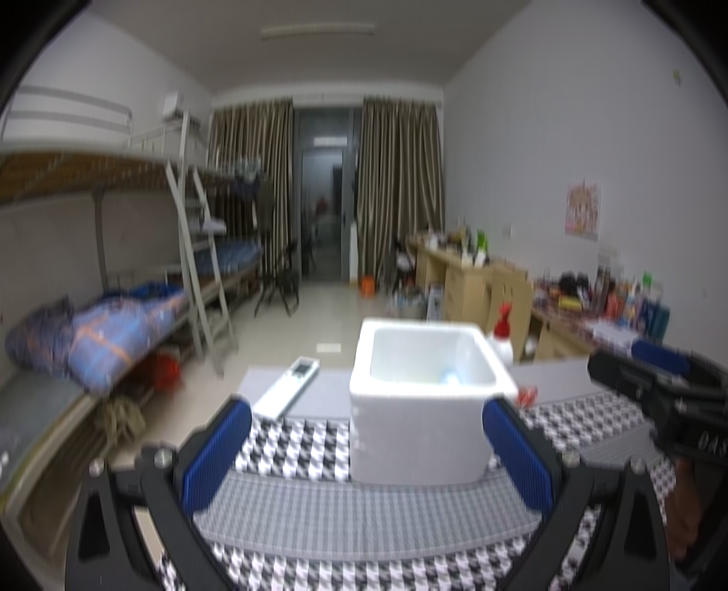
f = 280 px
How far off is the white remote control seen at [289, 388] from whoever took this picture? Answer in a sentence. The white remote control seen at [289, 388] has a depth from the camera of 1.6 feet.
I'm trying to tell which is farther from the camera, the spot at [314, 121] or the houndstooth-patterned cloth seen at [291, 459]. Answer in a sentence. Looking at the spot at [314, 121] and the houndstooth-patterned cloth seen at [291, 459], the one further back is the spot at [314, 121].
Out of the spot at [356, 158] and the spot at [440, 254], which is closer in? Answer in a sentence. Of the spot at [356, 158] and the spot at [440, 254], the lower depth value goes to the spot at [440, 254].
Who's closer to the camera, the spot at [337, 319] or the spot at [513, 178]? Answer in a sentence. Between the spot at [337, 319] and the spot at [513, 178], the one that comes first in depth is the spot at [513, 178].
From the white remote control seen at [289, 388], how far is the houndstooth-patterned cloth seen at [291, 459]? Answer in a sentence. The houndstooth-patterned cloth seen at [291, 459] lies at a distance from the white remote control seen at [289, 388] of about 0.5 feet.
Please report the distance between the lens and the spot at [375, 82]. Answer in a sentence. The picture puts the spot at [375, 82] at a depth of 9.7 feet.
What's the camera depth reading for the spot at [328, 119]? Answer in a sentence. The spot at [328, 119] has a depth from the camera of 10.7 feet.
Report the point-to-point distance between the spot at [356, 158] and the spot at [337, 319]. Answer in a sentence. The spot at [356, 158] and the spot at [337, 319] are 7.7 feet apart.
